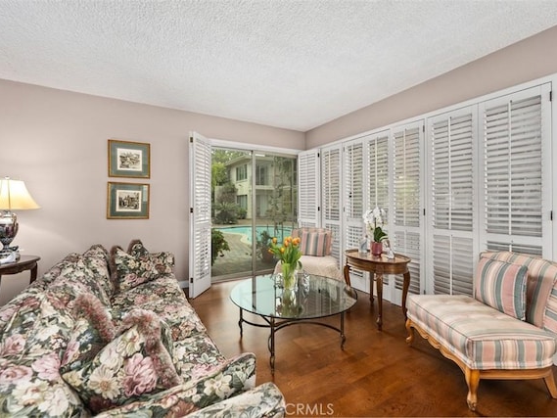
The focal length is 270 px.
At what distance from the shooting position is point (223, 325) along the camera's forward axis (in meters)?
2.76

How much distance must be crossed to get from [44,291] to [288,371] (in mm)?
1634

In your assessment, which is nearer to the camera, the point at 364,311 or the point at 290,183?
the point at 364,311

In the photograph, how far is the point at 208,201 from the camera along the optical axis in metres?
3.94

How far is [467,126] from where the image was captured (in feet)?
8.47

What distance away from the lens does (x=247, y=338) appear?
8.23 feet

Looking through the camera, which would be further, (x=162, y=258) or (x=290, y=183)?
(x=290, y=183)

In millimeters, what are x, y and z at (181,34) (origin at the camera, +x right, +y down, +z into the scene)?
(-788, -1418, 2176)

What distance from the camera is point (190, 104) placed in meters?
3.61

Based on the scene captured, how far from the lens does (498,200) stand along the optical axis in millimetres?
2372

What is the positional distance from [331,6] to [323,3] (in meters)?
0.06

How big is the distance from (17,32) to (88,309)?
249cm

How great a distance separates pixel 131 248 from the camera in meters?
3.02

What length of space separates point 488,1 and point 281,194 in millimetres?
3532

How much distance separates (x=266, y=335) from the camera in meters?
2.56

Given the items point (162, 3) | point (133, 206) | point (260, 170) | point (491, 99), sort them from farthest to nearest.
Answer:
point (260, 170) → point (133, 206) → point (491, 99) → point (162, 3)

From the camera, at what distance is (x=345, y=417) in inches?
62.4

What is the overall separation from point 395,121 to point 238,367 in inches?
131

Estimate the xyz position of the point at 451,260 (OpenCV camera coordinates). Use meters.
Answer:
(1.76, 0.52, 2.71)

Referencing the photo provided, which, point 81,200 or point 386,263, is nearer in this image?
point 386,263

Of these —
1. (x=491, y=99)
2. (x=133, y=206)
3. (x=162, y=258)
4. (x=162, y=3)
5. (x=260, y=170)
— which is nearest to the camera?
(x=162, y=3)

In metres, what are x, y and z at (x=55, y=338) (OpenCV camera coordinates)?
(-0.83, 0.48, 1.00)

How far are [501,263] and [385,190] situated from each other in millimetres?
1550
